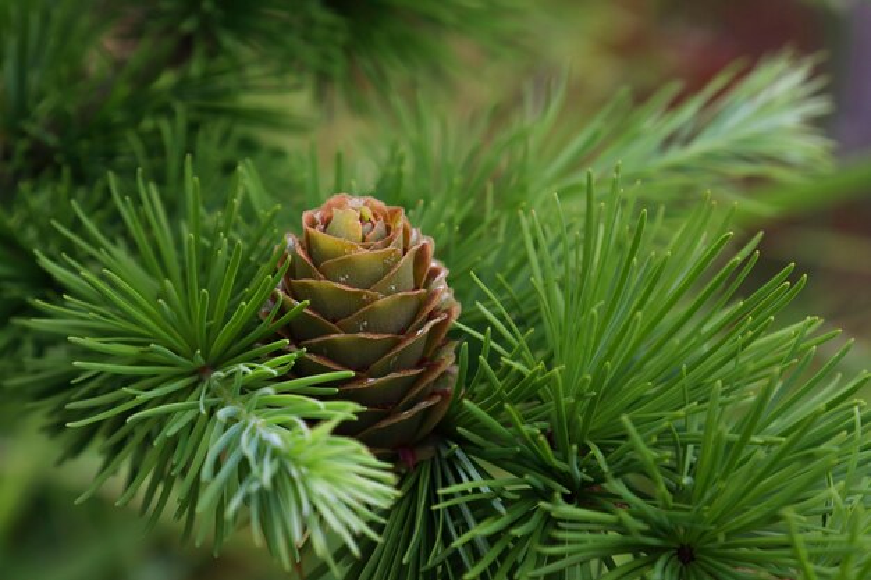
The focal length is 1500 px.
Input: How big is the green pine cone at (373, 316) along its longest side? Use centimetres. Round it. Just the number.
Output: 3
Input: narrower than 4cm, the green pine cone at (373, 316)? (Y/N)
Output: Y.
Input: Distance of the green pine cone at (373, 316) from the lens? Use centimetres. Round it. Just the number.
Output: 16
